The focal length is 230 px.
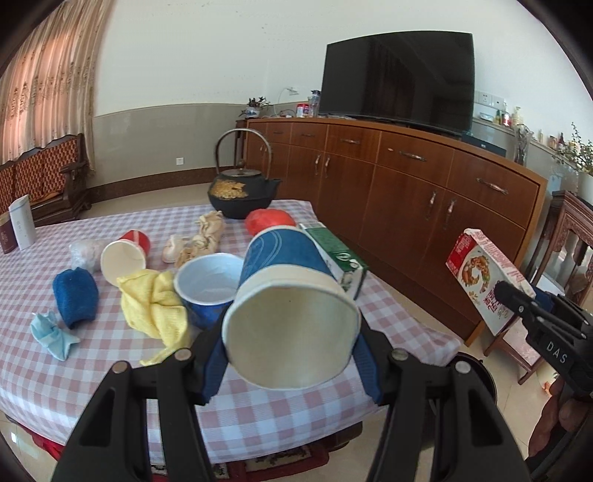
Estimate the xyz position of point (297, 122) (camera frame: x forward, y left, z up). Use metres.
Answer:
(1.371, -0.052, 0.895)

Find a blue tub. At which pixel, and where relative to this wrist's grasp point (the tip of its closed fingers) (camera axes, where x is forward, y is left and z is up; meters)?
[208,286], offset (0.107, 0.090, -0.002)

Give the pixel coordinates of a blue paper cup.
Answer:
(285, 293)

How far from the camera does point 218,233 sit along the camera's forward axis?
0.365 m

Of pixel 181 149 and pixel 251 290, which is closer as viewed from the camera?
pixel 251 290

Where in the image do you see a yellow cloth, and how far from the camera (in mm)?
(154,308), 176 mm

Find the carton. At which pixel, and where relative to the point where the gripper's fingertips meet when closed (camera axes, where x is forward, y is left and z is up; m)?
(482,274), offset (0.022, -0.178, 0.014)

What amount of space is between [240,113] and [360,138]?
1908 mm

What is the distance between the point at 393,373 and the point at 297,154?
1559mm

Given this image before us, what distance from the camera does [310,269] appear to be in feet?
0.306

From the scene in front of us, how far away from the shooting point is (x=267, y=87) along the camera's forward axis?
7.230 ft

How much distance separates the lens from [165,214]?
18.72 inches

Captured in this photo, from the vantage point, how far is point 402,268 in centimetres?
98.3

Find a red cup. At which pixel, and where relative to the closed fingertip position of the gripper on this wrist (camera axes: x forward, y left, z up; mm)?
[126,256], offset (109, 212, 30)

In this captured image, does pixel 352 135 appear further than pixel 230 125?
No

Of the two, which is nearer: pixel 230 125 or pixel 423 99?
pixel 423 99

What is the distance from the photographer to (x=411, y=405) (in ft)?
0.156

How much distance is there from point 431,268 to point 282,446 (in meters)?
0.943

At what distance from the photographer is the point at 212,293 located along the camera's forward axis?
236mm

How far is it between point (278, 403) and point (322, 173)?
4.278ft

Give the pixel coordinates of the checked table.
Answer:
(74, 375)

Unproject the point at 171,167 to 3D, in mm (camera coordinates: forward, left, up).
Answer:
(2189, 1338, 967)

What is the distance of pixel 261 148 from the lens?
182.9 centimetres
